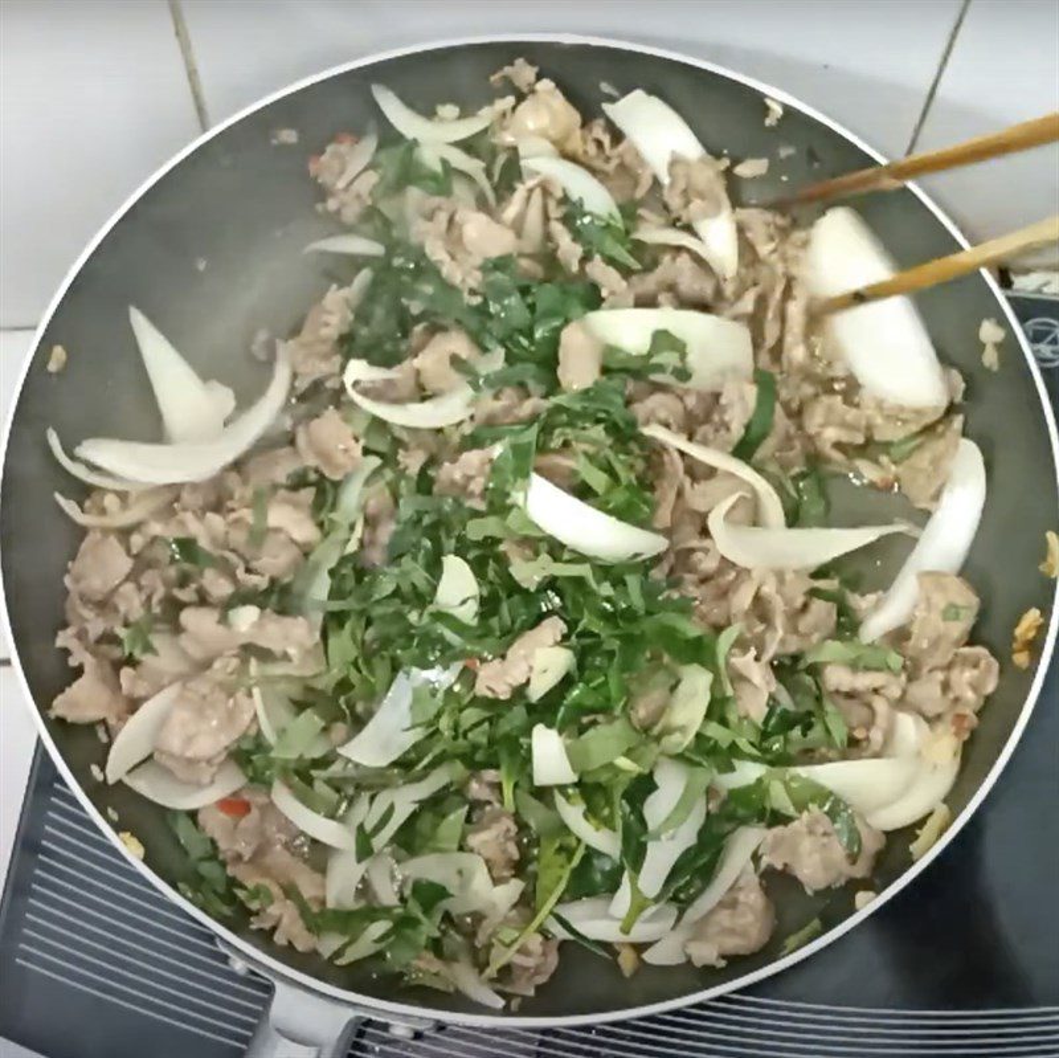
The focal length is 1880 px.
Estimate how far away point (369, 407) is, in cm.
51.1
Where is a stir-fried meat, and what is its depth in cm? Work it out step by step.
Pixel: (268, 865)
Edge pixels: (240, 795), (314, 947)
Size in pixels = sqrt((314 - 240)^2 + (947 - 795)^2) = 169 px
True size: about 4.5 cm
Depth = focal length * true size / size in pixels = 1880 * 4.5 / 169 = 50.1 cm
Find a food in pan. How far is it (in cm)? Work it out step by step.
Pixel: (539, 564)
Edge pixels: (142, 836), (916, 313)
Size in pixels = sqrt((916 - 142)^2 + (836 - 313)^2) = 934 px
True size: about 25.1 cm
Depth = focal length * true size / size in pixels = 1880 * 25.1 / 934 = 50.5 cm
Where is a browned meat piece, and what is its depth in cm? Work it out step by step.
Pixel: (818, 852)
Edge pixels: (761, 848), (875, 856)
Size in pixels = sqrt((875 - 761)^2 + (856 - 848)^2) = 114 px
True size: about 3.0 cm
Depth = focal length * true size / size in pixels = 1880 * 3.0 / 114 = 49.5 cm
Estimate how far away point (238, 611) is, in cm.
50.3
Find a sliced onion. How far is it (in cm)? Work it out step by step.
Pixel: (193, 453)
Edge pixels: (103, 469), (286, 397)
Size in pixels = sqrt((286 - 103)^2 + (469 - 397)^2) = 197 px
True size: about 5.4 cm
Depth = focal length * true size / size in pixels = 1880 * 5.4 / 197 = 51.5 cm
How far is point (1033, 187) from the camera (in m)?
0.552
